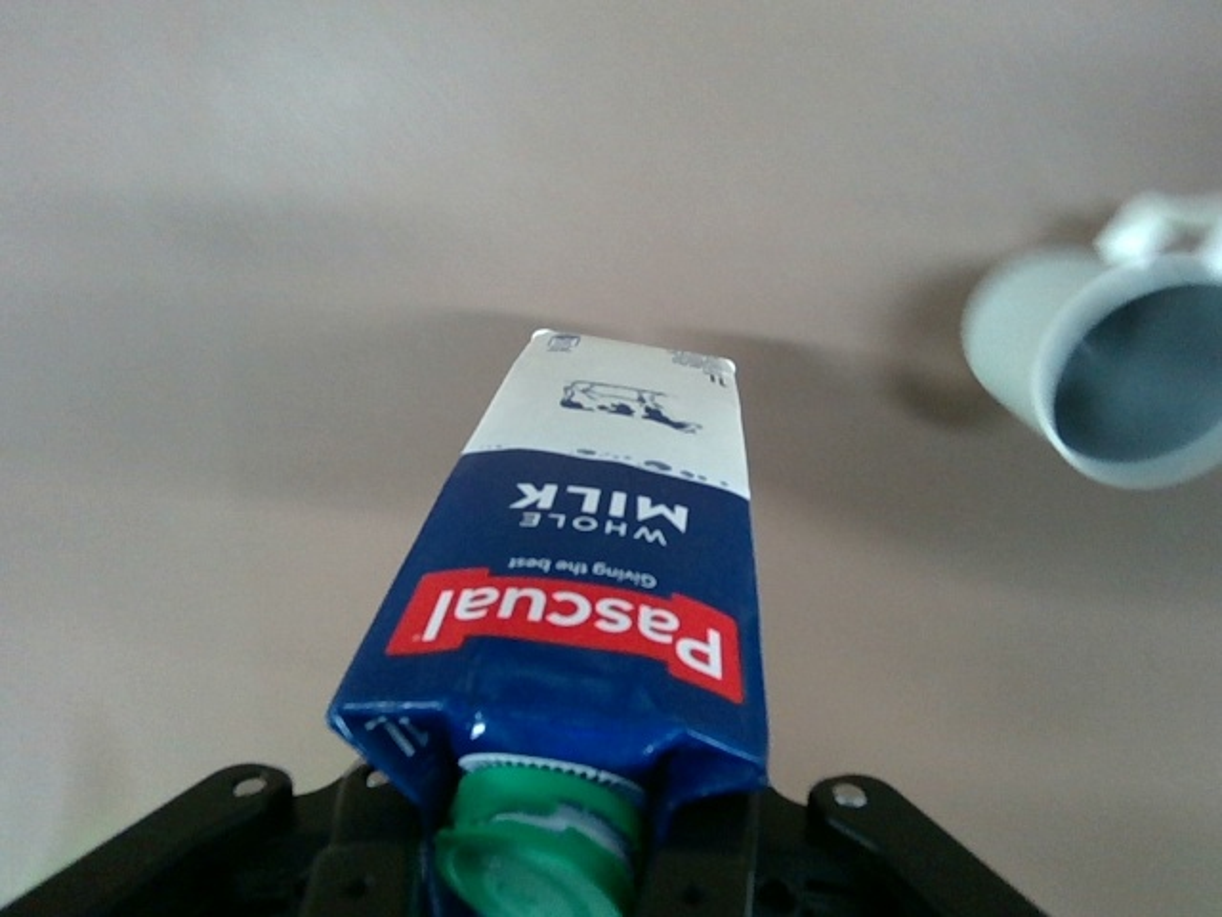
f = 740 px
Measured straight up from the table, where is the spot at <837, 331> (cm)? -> around 0.0 centimeters
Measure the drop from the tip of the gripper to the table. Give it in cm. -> around 25.3 centimeters
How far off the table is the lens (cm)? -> around 38.3 centimeters
